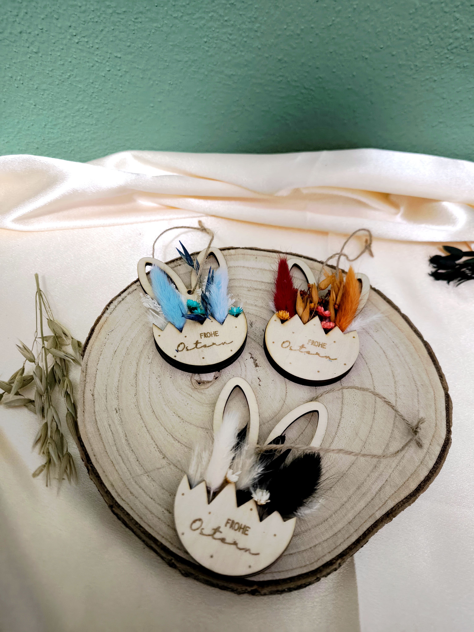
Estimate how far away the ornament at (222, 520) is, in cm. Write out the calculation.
Edge pixels: (249, 384), (194, 559)
True size ≈ 10.8 cm
Apparent size = √((249 − 194)² + (559 − 384)²) = 183 px
Focal length ≈ 440 px
Distance from the camera = focal length × true size / apparent size = 440 × 10.8 / 183 = 26.0 cm
